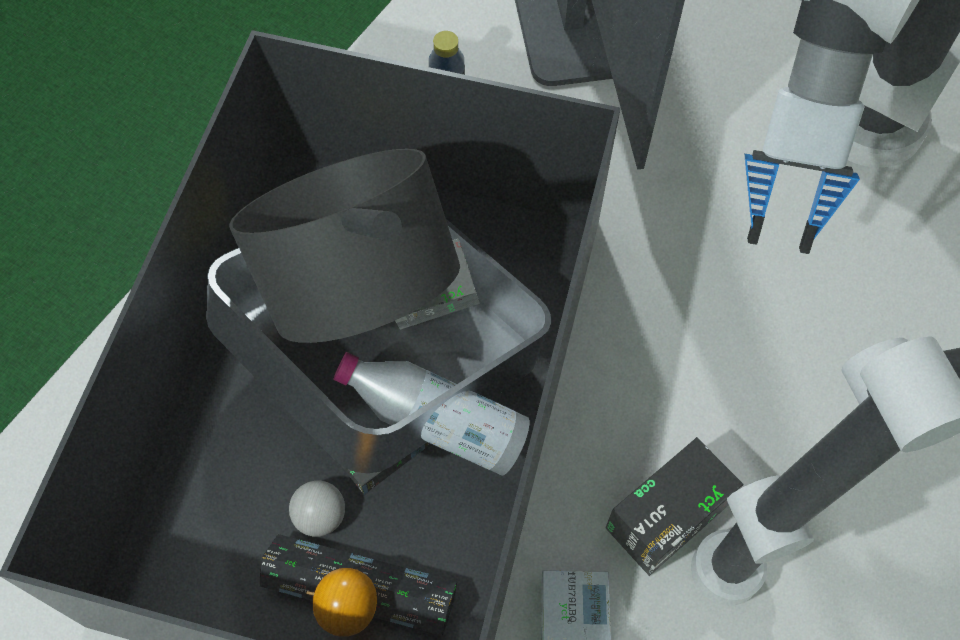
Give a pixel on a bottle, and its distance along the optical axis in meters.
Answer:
(451, 423), 1.029 meters

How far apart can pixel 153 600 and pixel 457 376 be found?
1.255 feet

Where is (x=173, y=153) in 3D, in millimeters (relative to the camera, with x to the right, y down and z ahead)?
(-656, -356, 2291)

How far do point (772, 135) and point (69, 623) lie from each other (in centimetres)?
83.3

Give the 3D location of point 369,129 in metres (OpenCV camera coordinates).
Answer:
(-0.128, -0.220, 1.235)

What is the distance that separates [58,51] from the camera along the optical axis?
241.6 cm

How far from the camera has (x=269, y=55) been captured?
116.1 centimetres

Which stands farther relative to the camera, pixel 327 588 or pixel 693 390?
pixel 693 390

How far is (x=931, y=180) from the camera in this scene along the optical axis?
1320 mm

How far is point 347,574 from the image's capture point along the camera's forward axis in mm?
998

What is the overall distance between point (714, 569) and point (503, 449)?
0.24m

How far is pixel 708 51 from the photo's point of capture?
1.41 m

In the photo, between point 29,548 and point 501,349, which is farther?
point 501,349

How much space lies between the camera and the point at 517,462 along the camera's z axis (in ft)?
3.77

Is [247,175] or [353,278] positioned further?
[247,175]

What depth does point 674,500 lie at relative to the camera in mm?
1063

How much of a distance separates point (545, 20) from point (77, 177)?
1264mm

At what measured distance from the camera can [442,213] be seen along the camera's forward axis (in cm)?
103.8
